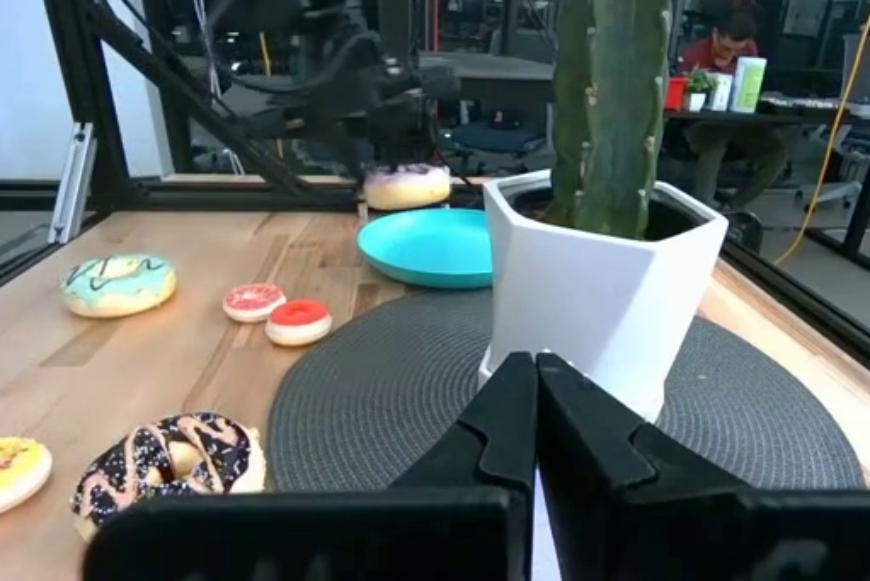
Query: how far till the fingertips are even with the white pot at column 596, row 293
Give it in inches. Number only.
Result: 7.0
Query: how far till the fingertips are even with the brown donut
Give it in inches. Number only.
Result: 5.4
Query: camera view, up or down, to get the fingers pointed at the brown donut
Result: down
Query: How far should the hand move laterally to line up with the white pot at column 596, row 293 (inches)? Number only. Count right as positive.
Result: 2.0
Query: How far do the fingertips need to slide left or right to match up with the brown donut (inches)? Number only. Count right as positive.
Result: -6.4
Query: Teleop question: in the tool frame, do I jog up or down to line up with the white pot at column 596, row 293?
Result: down
